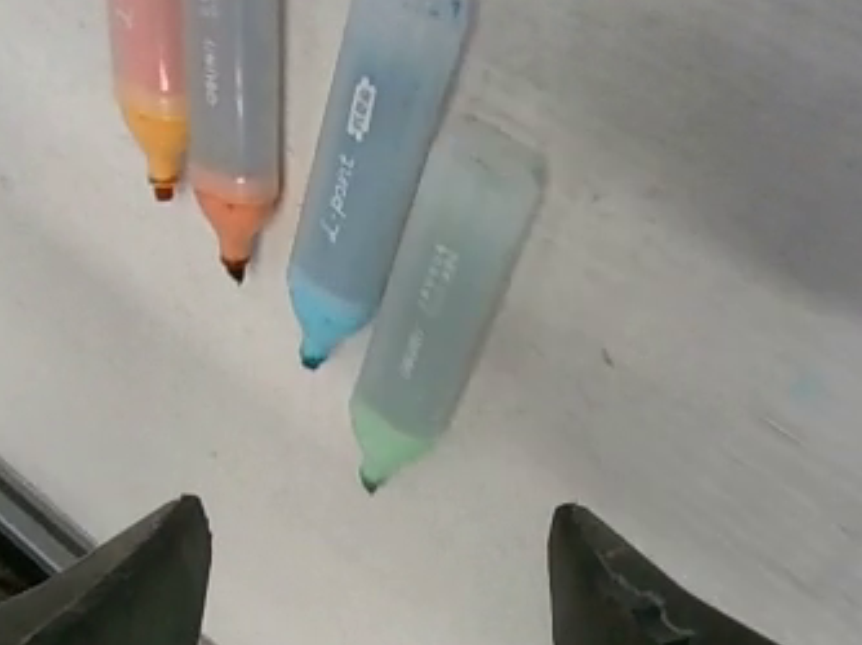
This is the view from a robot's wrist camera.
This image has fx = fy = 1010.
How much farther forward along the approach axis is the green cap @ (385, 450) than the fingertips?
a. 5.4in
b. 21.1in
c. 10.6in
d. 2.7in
d. 2.7in
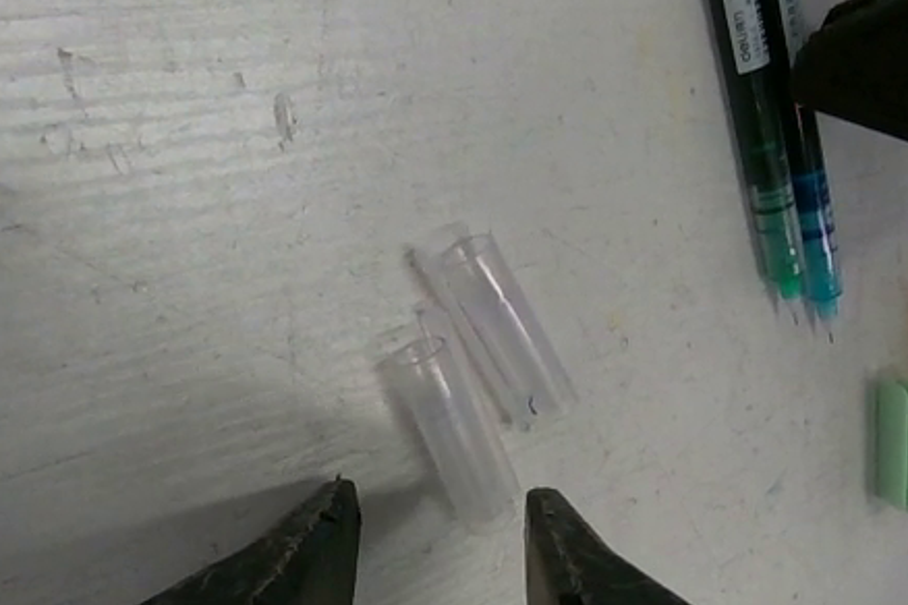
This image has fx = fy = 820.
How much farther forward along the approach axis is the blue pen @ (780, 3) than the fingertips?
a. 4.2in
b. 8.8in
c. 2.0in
a. 4.2in
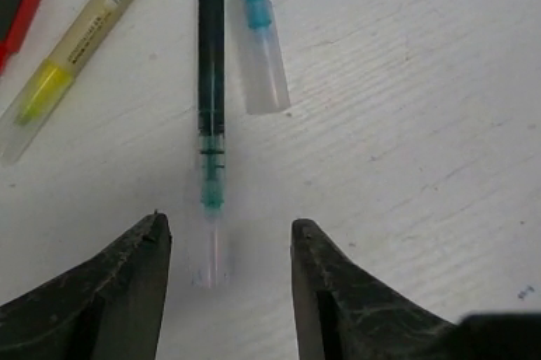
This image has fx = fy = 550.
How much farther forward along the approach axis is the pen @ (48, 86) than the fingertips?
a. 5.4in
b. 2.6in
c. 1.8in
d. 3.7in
b. 2.6in
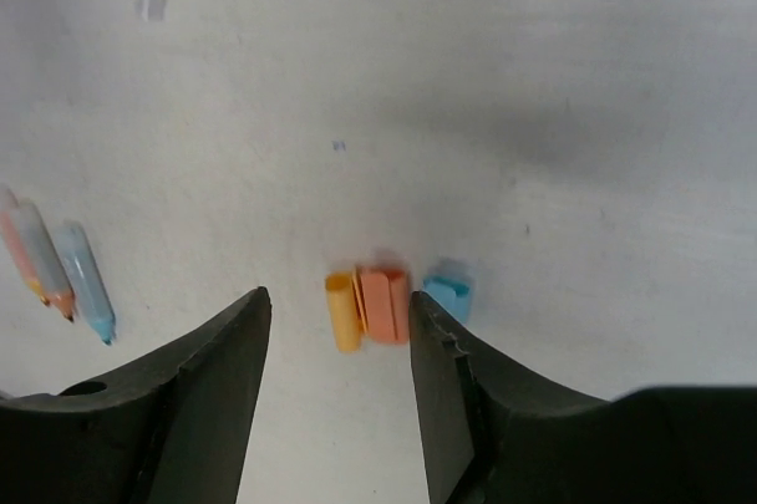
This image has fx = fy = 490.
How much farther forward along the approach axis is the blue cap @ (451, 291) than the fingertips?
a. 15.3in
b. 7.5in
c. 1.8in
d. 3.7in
c. 1.8in
